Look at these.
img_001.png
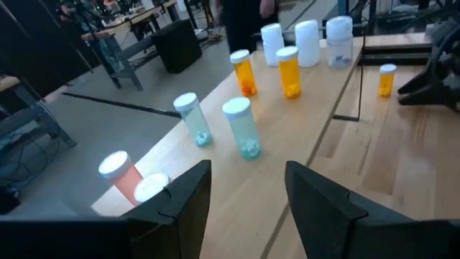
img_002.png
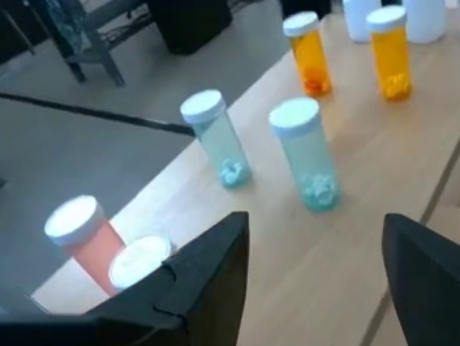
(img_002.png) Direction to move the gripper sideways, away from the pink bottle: right.
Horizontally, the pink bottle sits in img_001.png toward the left.
